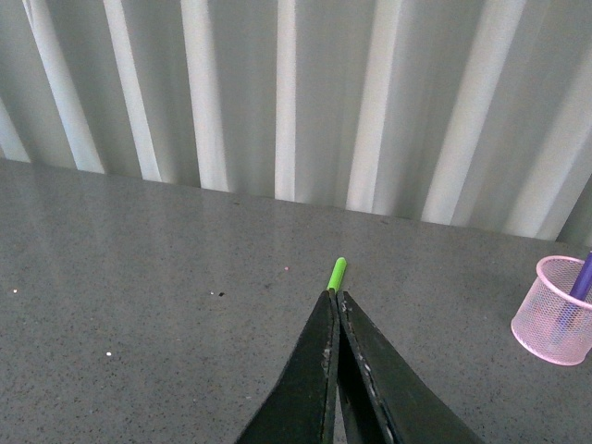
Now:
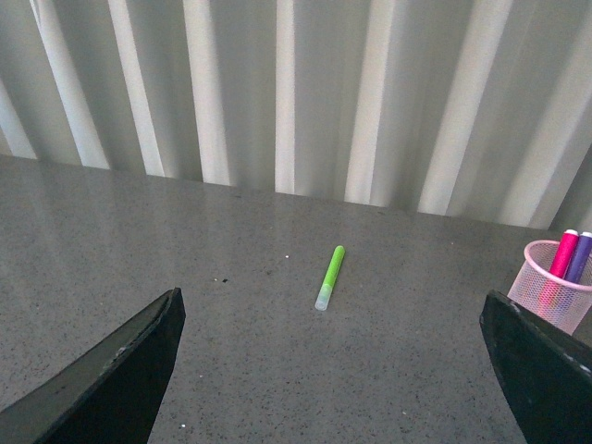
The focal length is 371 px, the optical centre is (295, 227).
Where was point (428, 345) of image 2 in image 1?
[434, 366]
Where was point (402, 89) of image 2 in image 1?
[407, 94]
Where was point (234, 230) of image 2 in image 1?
[232, 240]
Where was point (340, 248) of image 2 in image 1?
[342, 260]
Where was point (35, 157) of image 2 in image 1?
[28, 160]
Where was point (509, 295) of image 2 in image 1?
[519, 312]
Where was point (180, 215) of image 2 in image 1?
[176, 222]
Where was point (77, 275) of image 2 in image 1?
[67, 287]
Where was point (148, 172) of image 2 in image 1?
[144, 177]
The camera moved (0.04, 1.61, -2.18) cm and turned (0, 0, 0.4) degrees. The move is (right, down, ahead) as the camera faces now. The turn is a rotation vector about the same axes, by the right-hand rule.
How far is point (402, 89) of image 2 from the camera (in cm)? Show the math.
In image 1: (407, 94)
Lens distortion: small
With the camera's turn undone = (407, 94) rotated by (0, 0, -0.4) degrees = (406, 93)
Shift in x = 406 - 402 = 4 px, too small to triangulate
Depth by eye: about 60.5 cm
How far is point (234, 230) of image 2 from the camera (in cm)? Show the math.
In image 1: (232, 240)
Lens distortion: small
With the camera's turn undone = (232, 240) rotated by (0, 0, -0.4) degrees = (232, 240)
Shift in y = 240 - 230 = 10 px
Pixels from centre = 240 - 227 = 13 px
Depth = (focal length * move down - pixels from centre * move ahead) / shift = (371 * 1.61 - 13 * (-2.18)) / 10 = (597.31 - (-28.34)) / 10 = 625.65 / 10 = 62.6 cm
